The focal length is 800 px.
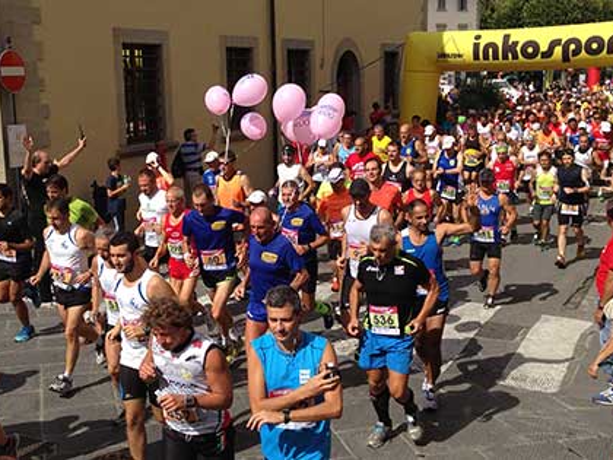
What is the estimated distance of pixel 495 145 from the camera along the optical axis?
15233 millimetres

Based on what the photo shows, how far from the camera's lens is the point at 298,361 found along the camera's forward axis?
158 inches

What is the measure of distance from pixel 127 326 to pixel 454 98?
27270 mm

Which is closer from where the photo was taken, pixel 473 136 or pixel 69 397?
pixel 69 397

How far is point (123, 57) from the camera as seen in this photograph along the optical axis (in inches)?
528

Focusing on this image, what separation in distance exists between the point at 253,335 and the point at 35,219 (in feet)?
15.4

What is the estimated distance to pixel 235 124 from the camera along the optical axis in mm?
16961

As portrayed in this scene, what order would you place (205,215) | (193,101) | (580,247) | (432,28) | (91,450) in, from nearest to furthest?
(91,450)
(205,215)
(580,247)
(193,101)
(432,28)

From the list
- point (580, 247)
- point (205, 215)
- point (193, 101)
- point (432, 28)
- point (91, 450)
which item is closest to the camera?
point (91, 450)

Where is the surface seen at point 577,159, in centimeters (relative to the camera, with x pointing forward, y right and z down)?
(1526, 507, -131)

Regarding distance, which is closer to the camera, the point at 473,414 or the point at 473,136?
the point at 473,414

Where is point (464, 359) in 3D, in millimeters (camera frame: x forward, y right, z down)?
(7843, 1533, 1261)

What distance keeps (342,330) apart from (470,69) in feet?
34.3

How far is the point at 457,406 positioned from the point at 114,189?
23.5ft

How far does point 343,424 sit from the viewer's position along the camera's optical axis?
632cm

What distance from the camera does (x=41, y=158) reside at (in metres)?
9.98

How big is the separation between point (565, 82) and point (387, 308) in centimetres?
5567

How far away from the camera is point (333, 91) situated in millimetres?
20641

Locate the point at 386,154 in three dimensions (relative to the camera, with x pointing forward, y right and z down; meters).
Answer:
(14.08, 1.39, -1.33)

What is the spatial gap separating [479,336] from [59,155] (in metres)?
6.95

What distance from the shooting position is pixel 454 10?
73348 millimetres

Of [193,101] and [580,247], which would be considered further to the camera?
[193,101]

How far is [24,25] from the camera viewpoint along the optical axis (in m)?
11.2
